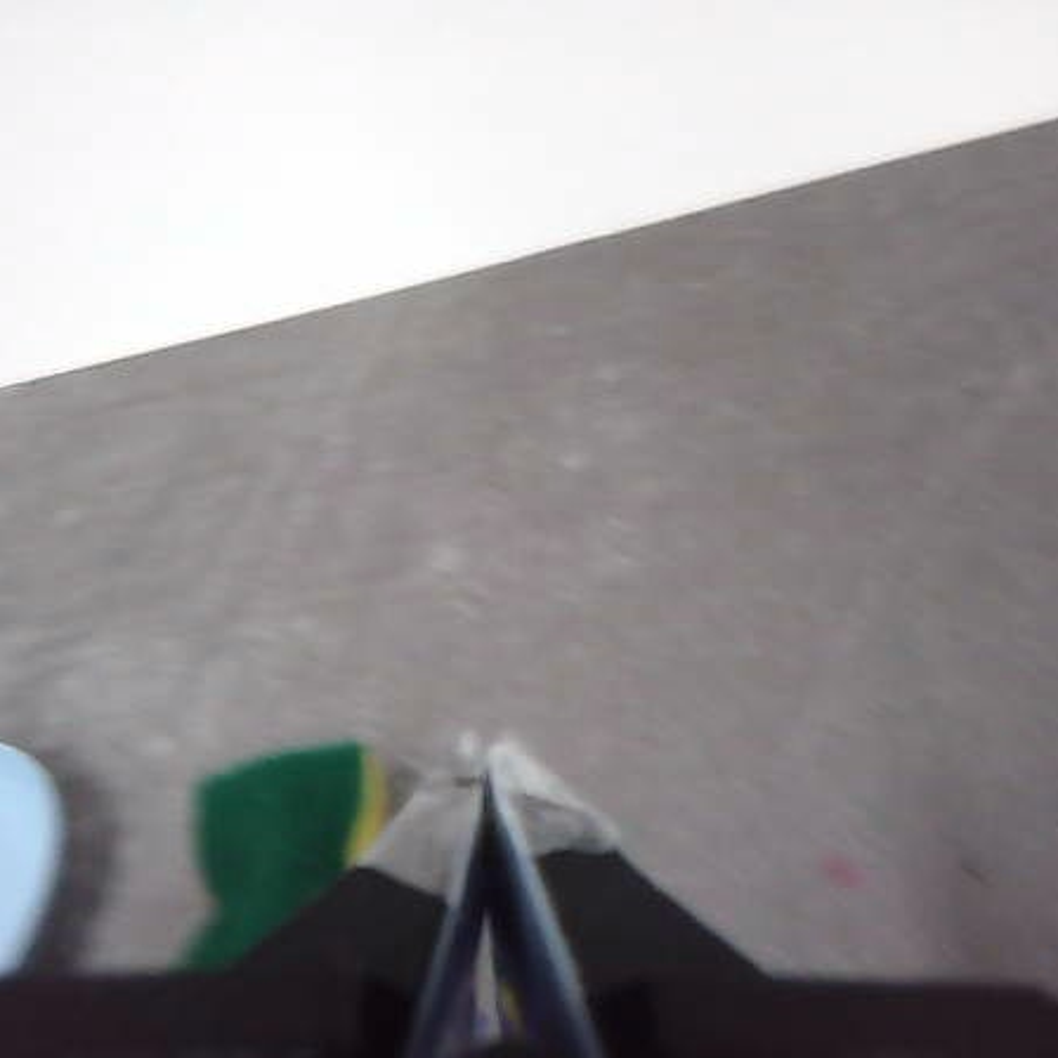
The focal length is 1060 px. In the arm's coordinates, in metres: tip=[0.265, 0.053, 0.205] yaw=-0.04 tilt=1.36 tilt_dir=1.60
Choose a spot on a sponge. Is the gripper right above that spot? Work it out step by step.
Sponge: pixel (277, 844)
Where the gripper would land: below the picture
Offset right in the picture: about -0.116 m
Offset up in the picture: about 0.148 m
Picture right, in the arm's axes = (cos(yaw), sin(yaw)) = (cos(-0.04), sin(-0.04)) = (0.999, -0.040)
Picture up, in the arm's axes = (-sin(yaw), cos(yaw)) = (0.040, 0.999)
Move = offset right * picture right + offset up * picture up = -0.116 * (0.999, -0.040) + 0.148 * (0.040, 0.999) = (-0.110, 0.152) m
Target = tip + move = (0.265, 0.053) + (-0.110, 0.152) = (0.155, 0.205) m
Length of the move = sqrt((-0.110)^2 + 0.152^2) = 0.188 m
Lined up (within 0.02 m)? 0.188 >= 0.02, so no
